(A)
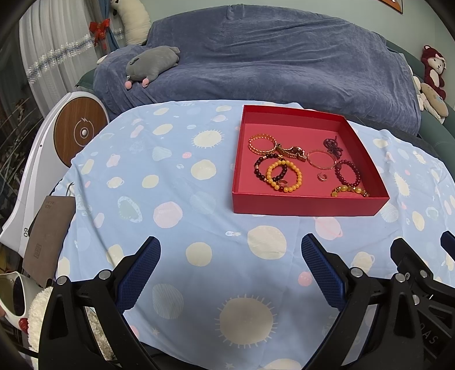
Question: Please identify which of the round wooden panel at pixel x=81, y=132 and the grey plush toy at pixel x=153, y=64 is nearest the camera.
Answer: round wooden panel

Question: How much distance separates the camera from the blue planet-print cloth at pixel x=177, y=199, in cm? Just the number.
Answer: 27.5

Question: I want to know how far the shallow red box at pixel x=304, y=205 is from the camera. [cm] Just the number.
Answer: 21.6

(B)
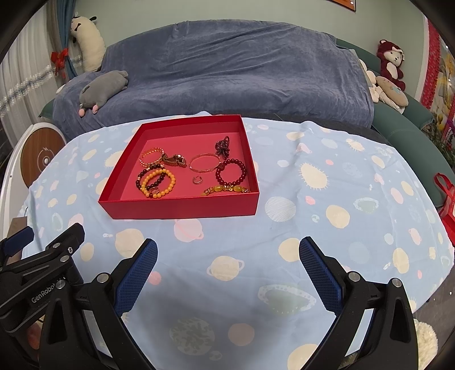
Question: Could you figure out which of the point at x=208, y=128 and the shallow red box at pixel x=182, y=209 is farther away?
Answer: point at x=208, y=128

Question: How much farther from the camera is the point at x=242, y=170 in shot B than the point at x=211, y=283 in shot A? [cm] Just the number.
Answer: 12.7

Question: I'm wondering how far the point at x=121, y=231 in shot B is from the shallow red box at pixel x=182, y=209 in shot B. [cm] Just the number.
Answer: 11.4

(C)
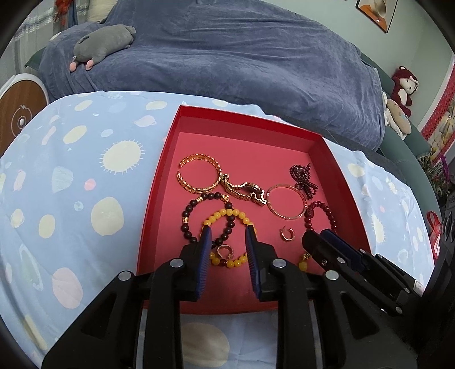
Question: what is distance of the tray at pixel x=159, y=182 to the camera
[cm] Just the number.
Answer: 16.4

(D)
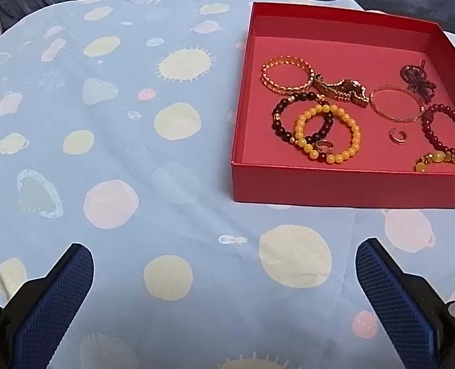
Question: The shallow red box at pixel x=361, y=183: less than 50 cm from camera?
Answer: Yes.

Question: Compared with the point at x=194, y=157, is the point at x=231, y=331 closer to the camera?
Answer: Yes.

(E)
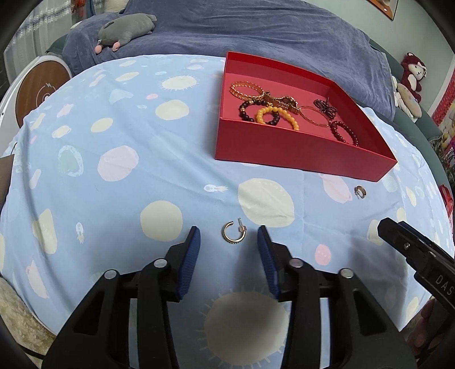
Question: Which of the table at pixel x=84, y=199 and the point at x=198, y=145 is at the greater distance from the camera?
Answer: point at x=198, y=145

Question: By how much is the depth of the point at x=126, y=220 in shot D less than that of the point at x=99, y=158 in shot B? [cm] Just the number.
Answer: 12.9

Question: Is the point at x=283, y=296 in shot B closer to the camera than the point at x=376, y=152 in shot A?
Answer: Yes.

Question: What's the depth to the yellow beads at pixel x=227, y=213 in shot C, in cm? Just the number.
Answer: 18.7

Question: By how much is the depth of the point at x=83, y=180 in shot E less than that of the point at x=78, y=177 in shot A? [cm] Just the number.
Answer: 18.5

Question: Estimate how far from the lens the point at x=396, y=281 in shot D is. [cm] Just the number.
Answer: 8.2

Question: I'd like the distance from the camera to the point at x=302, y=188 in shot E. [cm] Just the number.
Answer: 16.4

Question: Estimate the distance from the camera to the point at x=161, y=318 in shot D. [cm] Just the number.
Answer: 20.6

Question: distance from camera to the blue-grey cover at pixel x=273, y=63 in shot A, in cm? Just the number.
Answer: 93.0

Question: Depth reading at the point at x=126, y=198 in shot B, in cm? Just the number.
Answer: 28.2

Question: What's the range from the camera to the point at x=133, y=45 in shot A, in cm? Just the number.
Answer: 100.8

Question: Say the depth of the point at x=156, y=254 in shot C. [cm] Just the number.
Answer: 15.2

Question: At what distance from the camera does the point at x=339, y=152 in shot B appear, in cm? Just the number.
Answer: 36.5

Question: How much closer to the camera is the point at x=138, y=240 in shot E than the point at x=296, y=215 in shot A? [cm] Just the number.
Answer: 12.5

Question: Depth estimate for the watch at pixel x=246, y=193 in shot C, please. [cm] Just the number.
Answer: 21.8

